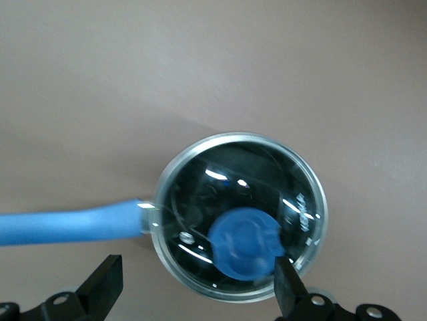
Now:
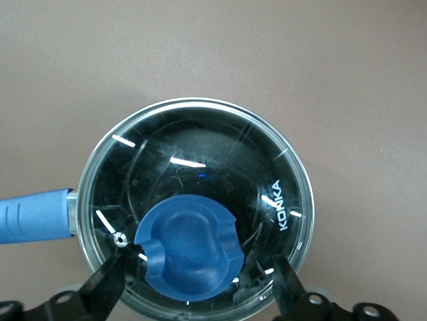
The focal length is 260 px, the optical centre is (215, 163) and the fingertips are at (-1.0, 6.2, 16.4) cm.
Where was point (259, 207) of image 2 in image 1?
[287, 213]
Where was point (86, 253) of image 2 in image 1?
[159, 248]
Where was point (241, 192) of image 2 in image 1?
[275, 202]
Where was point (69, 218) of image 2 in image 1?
[141, 221]
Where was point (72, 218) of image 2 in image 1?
[144, 221]
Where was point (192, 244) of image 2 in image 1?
[246, 242]
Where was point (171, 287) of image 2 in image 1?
[234, 271]
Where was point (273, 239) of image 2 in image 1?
[297, 235]
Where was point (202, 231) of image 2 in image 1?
[253, 232]
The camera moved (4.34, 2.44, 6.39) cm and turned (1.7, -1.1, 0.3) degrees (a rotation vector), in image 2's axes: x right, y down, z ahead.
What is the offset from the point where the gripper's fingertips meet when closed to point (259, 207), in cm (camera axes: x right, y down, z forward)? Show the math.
In image 1: (287, 213)
Lens distortion: small
Without the rotation = (287, 213) rotated by (-1.7, 1.1, -0.3) degrees = (293, 221)
Disparity in x = 293 - 259 = 34 px
Pixels from centre = 293 - 215 = 78 px
Depth = (focal length * move right - pixels from centre * move ahead) / disparity = (260 * 4.34 - 78 * 6.39) / 34 = (1128.4 - 498.42) / 34 = 629.98 / 34 = 18.5 cm
Right of the camera = (x - centre x) * depth / focal length = (259 - 215) * 18.5 / 260 = 3.1 cm
Down from the camera = (y - centre y) * depth / focal length = (207 - 163) * 18.5 / 260 = 3.1 cm
Offset = (right, down, depth) - fingertips = (3.1, 3.1, 18.5) - (-1.0, 6.2, 16.4) = (4.1, -3.1, 2.1) cm
Is that point where the fingertips would close? no
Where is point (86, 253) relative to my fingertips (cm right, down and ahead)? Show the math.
In image 1: (159, 248)
Lens distortion: small
Without the rotation = (159, 248) rotated by (-1.7, 1.1, -0.3) degrees = (164, 257)
Disparity in x = 164 - 86 = 78 px
Pixels from centre = 164 - 215 = -51 px
Depth = (focal length * move right - pixels from centre * move ahead) / disparity = (260 * 4.34 - (-51) * 6.39) / 78 = (1128.4 - (-325.89)) / 78 = 1454.29 / 78 = 18.6 cm
Right of the camera = (x - centre x) * depth / focal length = (86 - 215) * 18.6 / 260 = -9.2 cm
Down from the camera = (y - centre y) * depth / focal length = (253 - 163) * 18.6 / 260 = 6.4 cm
Offset = (right, down, depth) - fingertips = (-9.2, 6.4, 18.6) - (-1.0, 6.2, 16.4) = (-8.2, 0.2, 2.2) cm
Is that point where the fingertips would close? no
